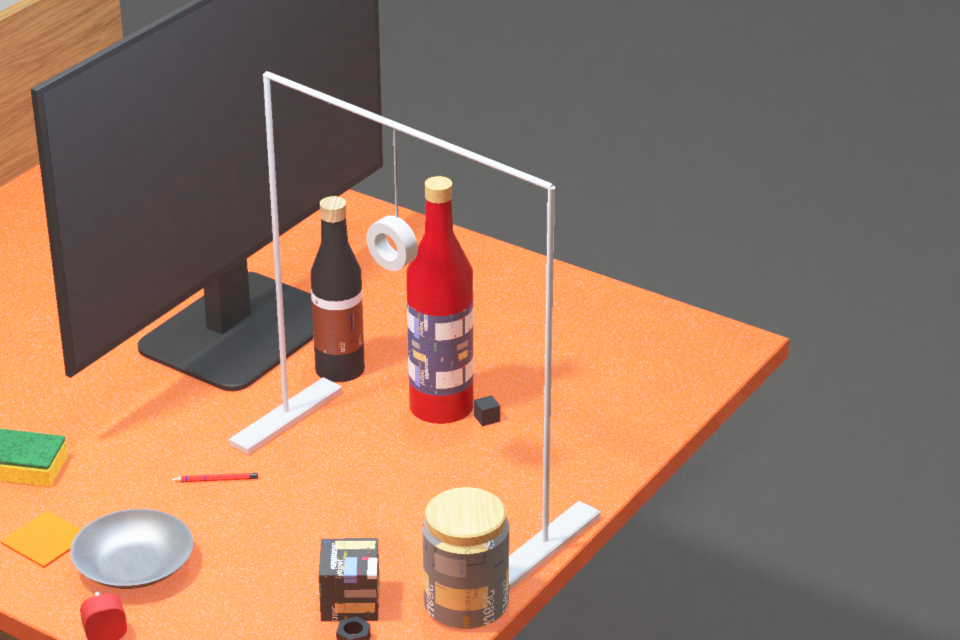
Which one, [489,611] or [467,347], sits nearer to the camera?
[489,611]

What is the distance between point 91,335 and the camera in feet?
8.51

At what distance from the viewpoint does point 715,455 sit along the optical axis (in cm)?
390.6

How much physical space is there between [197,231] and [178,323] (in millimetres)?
187

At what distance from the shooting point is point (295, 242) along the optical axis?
3.03 meters

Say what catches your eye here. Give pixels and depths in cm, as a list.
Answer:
- block (487, 410): 267.0 cm
- plug (103, 617): 234.4 cm

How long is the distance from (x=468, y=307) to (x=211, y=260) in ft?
1.10

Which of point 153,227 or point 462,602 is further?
point 153,227

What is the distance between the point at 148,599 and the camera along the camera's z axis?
242.1 centimetres

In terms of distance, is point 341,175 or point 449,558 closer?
point 449,558

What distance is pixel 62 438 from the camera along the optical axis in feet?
8.56

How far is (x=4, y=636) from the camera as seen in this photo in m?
3.47

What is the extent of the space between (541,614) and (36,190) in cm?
103.3

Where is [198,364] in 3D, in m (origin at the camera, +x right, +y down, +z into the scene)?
(-0.339, 0.054, 2.771)

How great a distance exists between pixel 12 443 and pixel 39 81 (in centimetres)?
72.4

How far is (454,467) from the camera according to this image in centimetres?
261.4

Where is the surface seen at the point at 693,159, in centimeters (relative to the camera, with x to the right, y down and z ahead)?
(44.2, -33.2, 476.5)

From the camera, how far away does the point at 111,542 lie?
8.171ft
